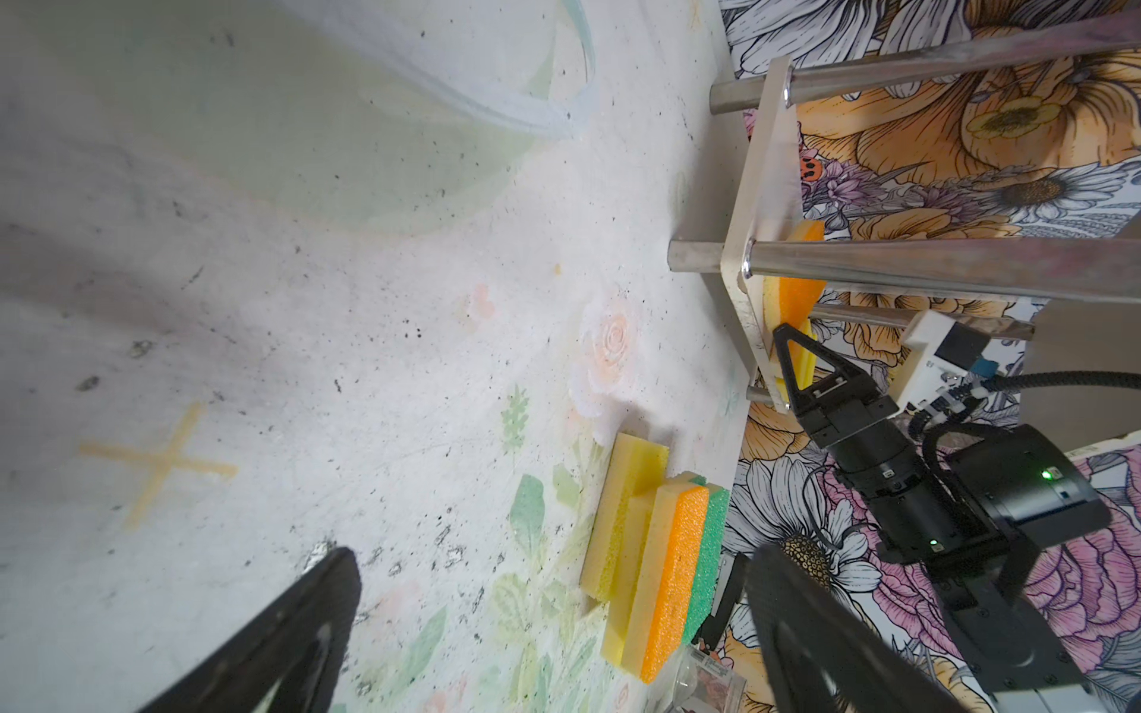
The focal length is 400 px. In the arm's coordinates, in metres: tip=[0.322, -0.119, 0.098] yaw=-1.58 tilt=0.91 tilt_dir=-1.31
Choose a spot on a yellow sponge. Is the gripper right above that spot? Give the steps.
Yellow sponge: pixel (636, 473)
Where the gripper would land: (367, 446)
Offset right in the image ≈ 0.187 m
Offset up in the image ≈ -0.094 m
Image right, in the arm's axes = (cos(yaw), sin(yaw)) = (cos(-1.58), sin(-1.58)) = (-0.009, -1.000)
Image up, in the arm's axes = (-sin(yaw), cos(yaw)) = (1.000, -0.009)
Move = offset right × image right + offset up × image up = 0.187 × (-0.009, -1.000) + (-0.094) × (1.000, -0.009) = (-0.096, -0.186) m
New position = tip + move = (0.322, -0.119) + (-0.096, -0.186) = (0.226, -0.305) m
Distance to move = √((-0.096)² + (-0.186)²) = 0.209 m
Lined up (within 0.02 m)? 0.209 ≥ 0.02, so no
